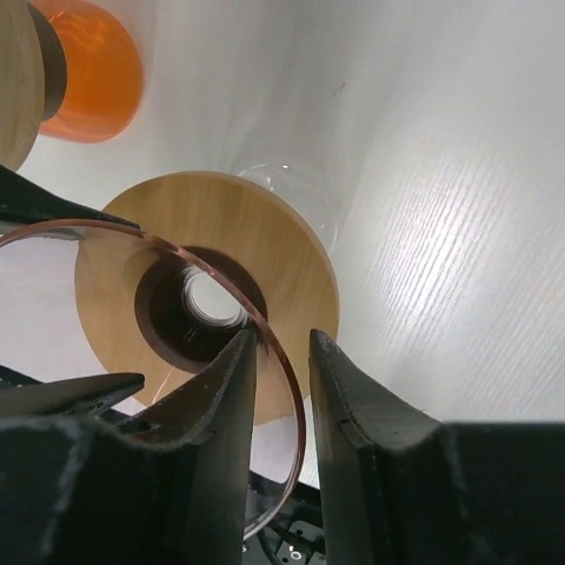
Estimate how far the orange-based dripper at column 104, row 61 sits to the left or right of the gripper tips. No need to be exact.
Left by 0.11 metres.
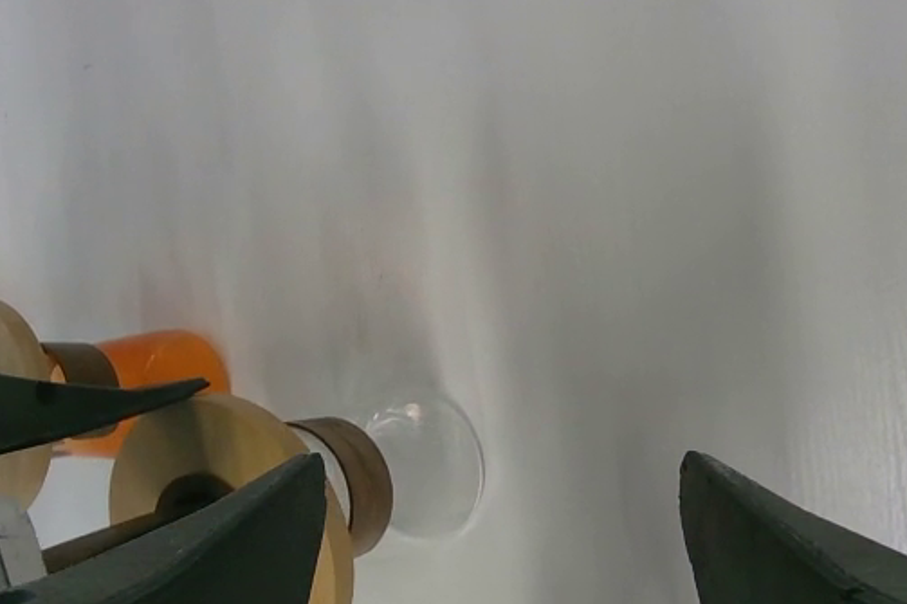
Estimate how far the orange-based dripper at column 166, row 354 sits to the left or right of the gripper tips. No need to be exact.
Left by 0.21 metres.
